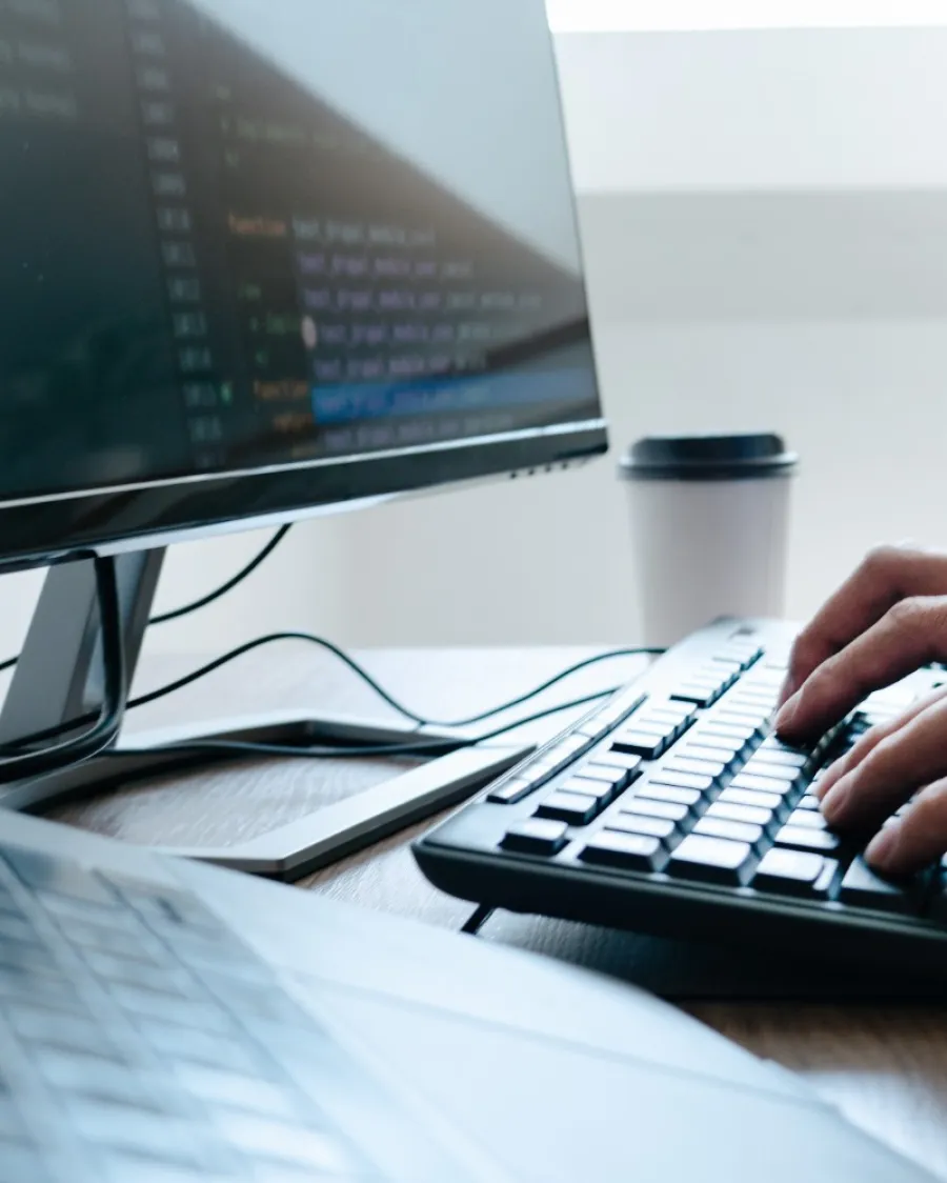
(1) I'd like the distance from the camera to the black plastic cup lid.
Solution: It's 935 millimeters away.
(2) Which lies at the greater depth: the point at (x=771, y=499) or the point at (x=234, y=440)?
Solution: That would be the point at (x=771, y=499).
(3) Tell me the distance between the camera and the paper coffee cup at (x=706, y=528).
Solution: It's 944 millimeters away.
